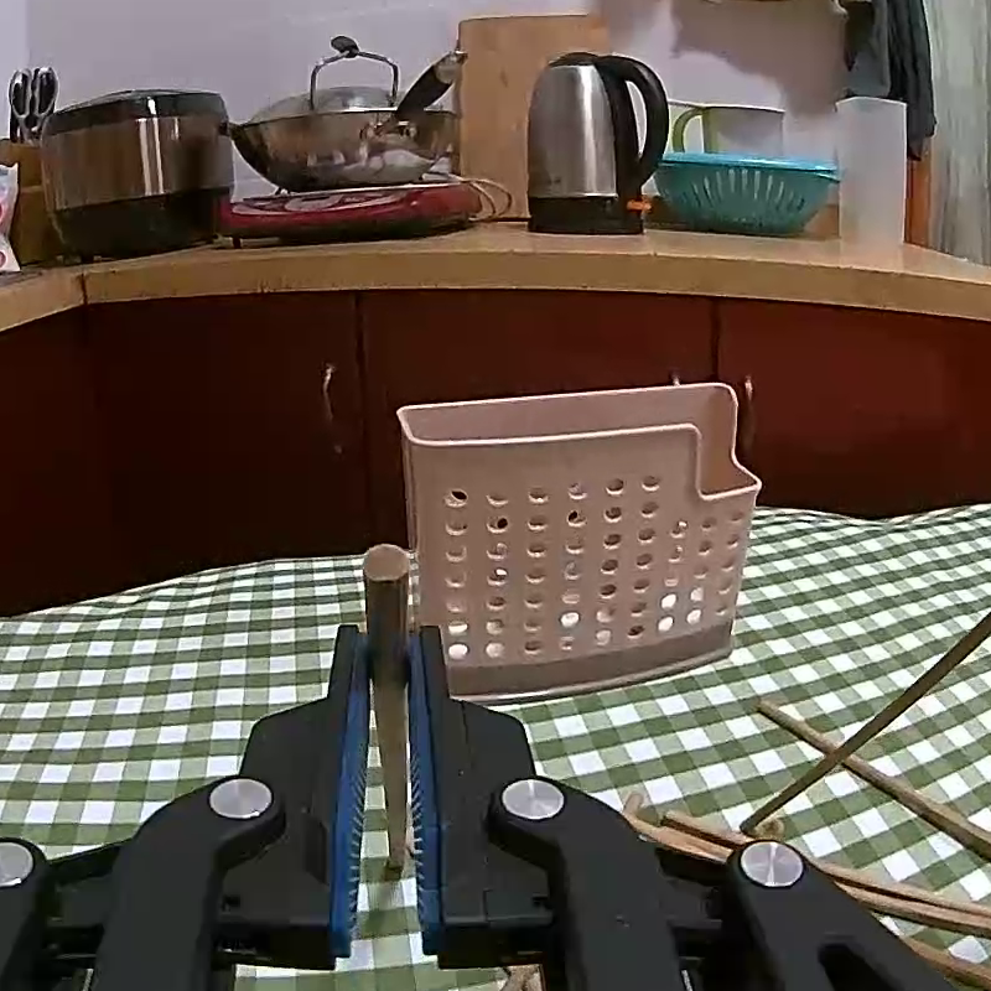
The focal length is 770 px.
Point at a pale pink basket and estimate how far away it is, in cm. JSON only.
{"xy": [577, 532], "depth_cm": 34.6}
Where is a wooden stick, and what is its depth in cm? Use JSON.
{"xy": [943, 818], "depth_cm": 24.5}
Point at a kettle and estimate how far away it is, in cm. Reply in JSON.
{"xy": [591, 169], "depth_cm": 83.7}
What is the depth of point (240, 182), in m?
1.123
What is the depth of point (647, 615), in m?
0.369
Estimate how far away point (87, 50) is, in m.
1.306
